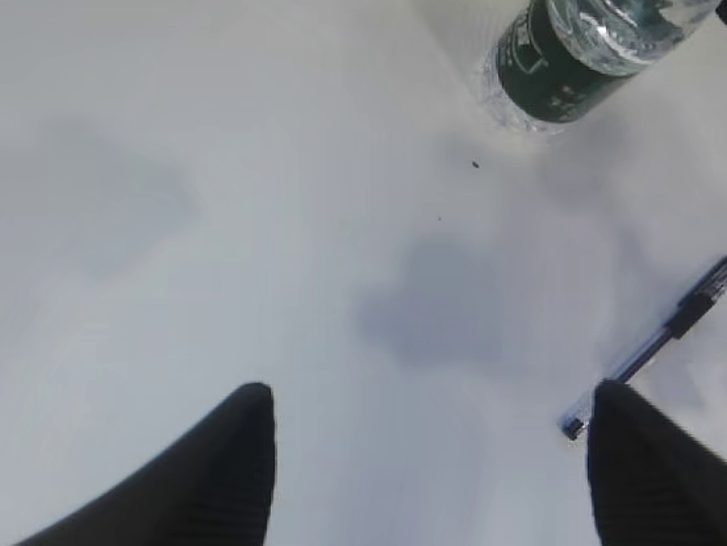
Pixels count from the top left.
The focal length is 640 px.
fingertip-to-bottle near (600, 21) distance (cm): 19
